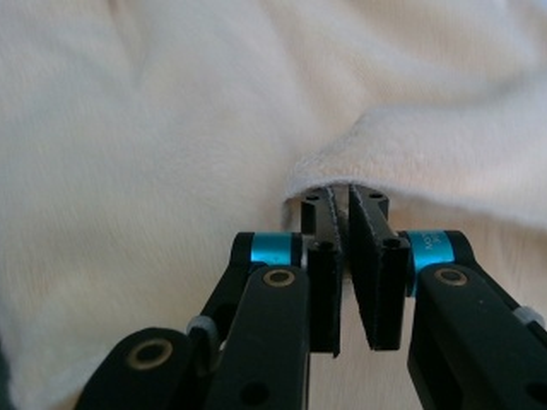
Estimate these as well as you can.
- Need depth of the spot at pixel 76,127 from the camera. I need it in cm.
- Around 18.4 centimeters
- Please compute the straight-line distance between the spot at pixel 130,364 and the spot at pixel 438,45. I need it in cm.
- Around 22.8 centimeters
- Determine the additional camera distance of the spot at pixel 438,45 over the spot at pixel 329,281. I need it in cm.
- Around 13.1 centimeters
